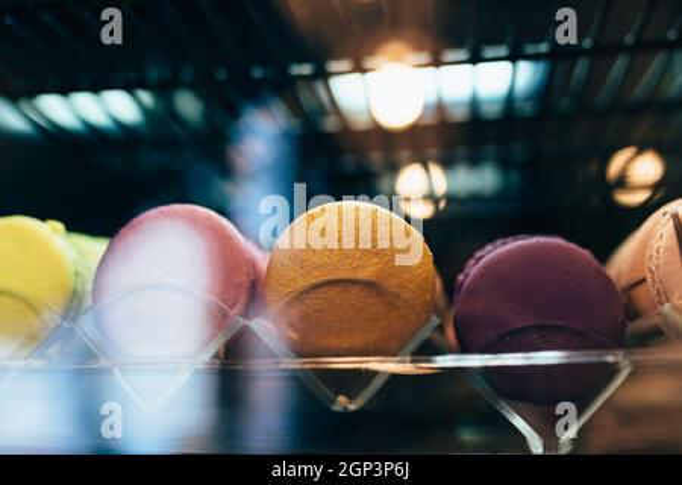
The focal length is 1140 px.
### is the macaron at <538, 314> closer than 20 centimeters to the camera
no

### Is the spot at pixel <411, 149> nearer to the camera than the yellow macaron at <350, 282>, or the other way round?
the yellow macaron at <350, 282>

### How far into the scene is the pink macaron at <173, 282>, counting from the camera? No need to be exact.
30 centimeters

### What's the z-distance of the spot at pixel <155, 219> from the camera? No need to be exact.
31 centimeters

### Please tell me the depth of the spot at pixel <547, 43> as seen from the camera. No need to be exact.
35 centimeters

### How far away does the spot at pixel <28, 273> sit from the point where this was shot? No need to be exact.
31 centimeters

